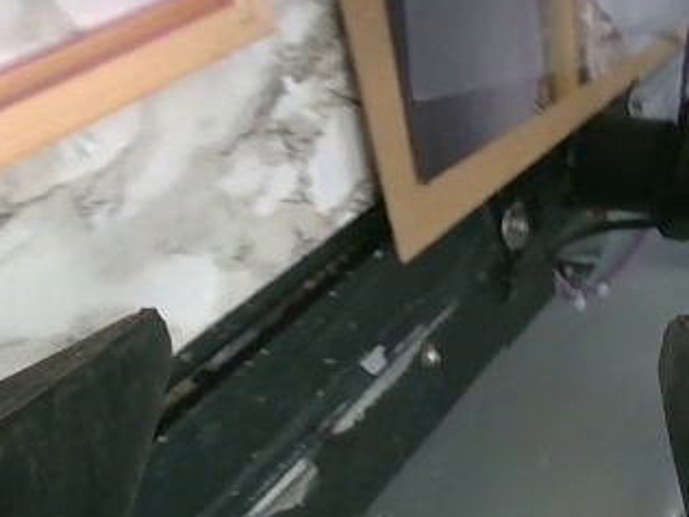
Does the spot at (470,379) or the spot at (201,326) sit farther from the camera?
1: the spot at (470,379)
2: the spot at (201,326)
1
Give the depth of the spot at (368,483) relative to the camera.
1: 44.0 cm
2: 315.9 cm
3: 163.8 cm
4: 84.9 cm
1
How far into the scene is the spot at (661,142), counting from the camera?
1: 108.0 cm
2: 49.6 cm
2
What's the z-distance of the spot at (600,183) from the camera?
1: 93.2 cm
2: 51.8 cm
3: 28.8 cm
2
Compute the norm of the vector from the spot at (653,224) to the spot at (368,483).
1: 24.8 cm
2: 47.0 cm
1
